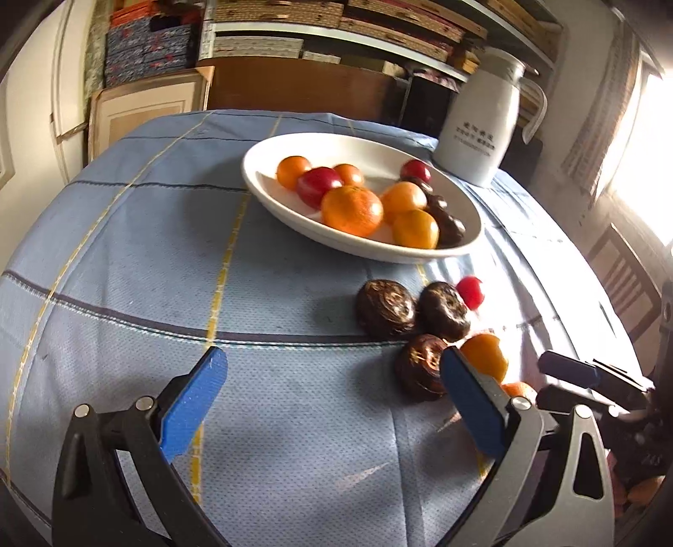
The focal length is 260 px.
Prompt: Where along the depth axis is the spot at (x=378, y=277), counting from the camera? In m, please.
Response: Estimated at 0.20 m.

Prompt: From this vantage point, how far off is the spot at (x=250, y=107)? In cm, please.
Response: 90 cm, roughly.

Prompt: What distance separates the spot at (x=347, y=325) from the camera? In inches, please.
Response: It's 6 in away.

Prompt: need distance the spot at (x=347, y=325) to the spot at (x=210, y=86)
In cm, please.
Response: Roughly 117 cm.

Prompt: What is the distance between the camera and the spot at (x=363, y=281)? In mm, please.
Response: 191 mm or so.

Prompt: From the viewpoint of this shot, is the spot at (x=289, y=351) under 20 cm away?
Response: yes

